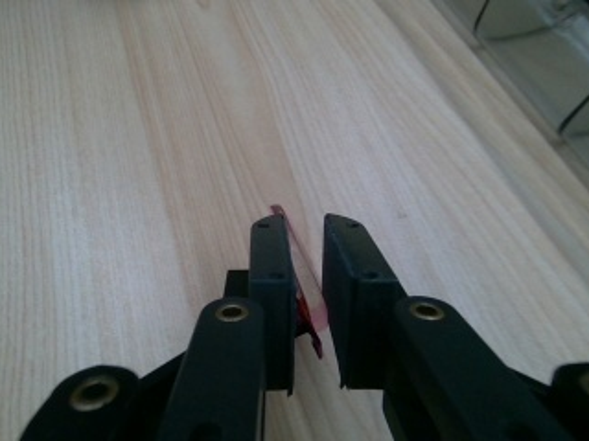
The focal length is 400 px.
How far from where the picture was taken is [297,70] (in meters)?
0.174

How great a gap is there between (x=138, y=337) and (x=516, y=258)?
0.123 meters

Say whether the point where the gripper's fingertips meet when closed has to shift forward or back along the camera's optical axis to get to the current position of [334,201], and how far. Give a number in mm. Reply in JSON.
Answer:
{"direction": "forward", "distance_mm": 30}

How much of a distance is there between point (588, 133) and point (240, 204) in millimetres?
141

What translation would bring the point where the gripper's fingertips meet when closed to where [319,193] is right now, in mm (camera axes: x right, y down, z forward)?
(7, -16, 31)

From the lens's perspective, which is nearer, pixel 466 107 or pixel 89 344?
pixel 89 344

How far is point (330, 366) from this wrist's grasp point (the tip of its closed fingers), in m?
0.037

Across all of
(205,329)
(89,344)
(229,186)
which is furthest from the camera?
(229,186)

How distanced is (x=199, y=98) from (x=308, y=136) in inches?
1.90

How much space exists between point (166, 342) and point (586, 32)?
22.6 centimetres

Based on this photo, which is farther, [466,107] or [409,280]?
[466,107]

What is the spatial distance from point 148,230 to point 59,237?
0.029 m

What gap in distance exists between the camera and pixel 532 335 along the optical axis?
0.408 ft

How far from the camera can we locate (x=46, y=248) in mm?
127

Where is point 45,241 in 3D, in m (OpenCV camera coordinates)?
(-0.083, 0.007, 0.128)

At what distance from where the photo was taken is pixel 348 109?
16.5cm

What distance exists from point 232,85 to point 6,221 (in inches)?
3.92

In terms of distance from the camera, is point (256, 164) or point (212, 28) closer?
point (256, 164)

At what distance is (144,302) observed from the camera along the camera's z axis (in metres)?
0.121

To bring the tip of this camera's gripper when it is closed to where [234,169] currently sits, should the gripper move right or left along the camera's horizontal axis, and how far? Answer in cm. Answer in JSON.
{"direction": "left", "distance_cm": 2.4}

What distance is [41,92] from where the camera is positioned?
0.520 feet

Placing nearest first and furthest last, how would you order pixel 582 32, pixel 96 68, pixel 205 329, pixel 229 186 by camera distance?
pixel 205 329 < pixel 229 186 < pixel 96 68 < pixel 582 32

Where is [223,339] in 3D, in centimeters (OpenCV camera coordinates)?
(-1.1, 1.9, 6.2)

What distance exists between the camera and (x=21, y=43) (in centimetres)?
17.2

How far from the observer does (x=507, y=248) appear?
0.138m

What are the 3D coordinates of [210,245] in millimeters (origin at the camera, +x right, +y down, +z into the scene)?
(-28, 8, 132)

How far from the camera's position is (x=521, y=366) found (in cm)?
12.0
